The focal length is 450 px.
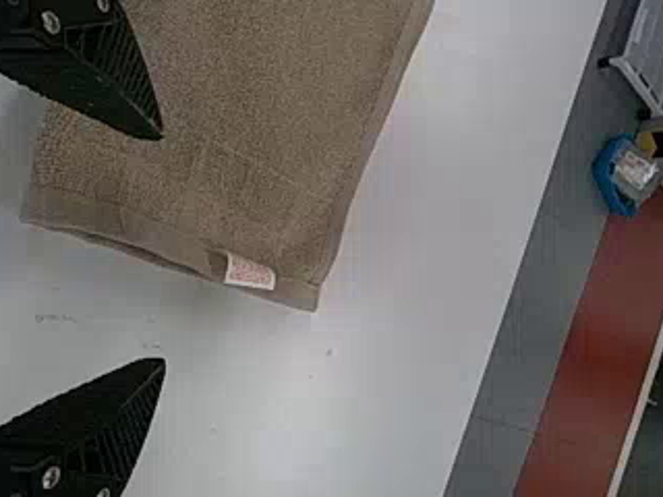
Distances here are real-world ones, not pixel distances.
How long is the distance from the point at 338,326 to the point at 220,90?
16.4 cm

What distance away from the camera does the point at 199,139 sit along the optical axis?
0.740 ft

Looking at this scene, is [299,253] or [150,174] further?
[299,253]

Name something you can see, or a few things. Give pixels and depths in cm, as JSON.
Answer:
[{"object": "small white label", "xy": [249, 272], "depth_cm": 23.3}]

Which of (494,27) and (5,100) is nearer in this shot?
(5,100)

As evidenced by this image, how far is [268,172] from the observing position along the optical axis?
0.807 feet

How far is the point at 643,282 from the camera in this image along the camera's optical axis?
2180 millimetres

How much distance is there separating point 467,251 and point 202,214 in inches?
8.51

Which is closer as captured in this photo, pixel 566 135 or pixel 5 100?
pixel 5 100

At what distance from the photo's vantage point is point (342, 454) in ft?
1.043

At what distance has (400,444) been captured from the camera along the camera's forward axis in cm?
34.6

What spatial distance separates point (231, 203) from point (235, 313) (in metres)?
0.067

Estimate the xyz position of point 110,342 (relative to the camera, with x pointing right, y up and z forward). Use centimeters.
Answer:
(-11.3, -4.8, 23.1)

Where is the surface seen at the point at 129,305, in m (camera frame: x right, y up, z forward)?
(-0.104, -0.029, 0.234)

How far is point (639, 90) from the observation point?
181.9 cm

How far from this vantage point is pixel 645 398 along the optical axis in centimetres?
233.4

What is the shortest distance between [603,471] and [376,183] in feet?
8.476

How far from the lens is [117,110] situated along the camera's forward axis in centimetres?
14.4
